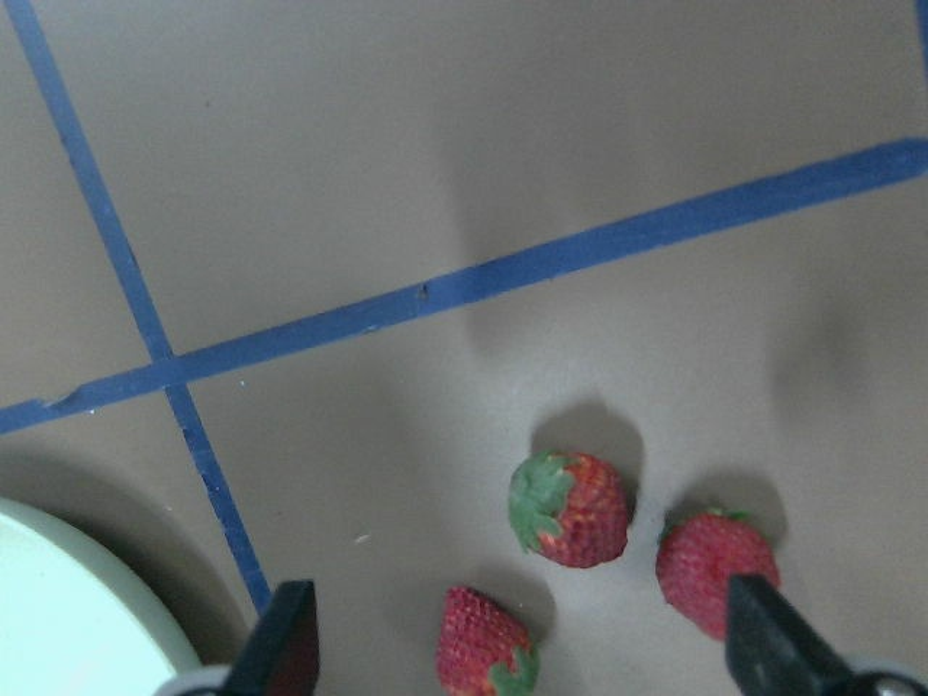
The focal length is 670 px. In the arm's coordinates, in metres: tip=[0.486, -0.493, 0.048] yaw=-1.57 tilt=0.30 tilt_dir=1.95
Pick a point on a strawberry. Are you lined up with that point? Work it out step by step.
Strawberry: pixel (569, 514)
Where the gripper would land: (537, 540)
Gap right in the image ≈ 0.008 m
Gap up in the image ≈ 0.009 m
Image right, in the arm's axes = (cos(yaw), sin(yaw)) = (cos(-1.57), sin(-1.57)) = (0.001, -1.000)
Image up, in the arm's axes = (-sin(yaw), cos(yaw)) = (1.000, 0.001)
Move = gap right × image right + gap up × image up = 0.008 × (0.001, -1.000) + 0.009 × (1.000, 0.001) = (0.009, -0.008) m
Target = tip + move = (0.486, -0.493) + (0.009, -0.008) = (0.495, -0.501) m
Distance to move = √(0.009² + (-0.008)²) = 0.012 m
Lined up (within 0.02 m)? 0.012 < 0.02, so yes
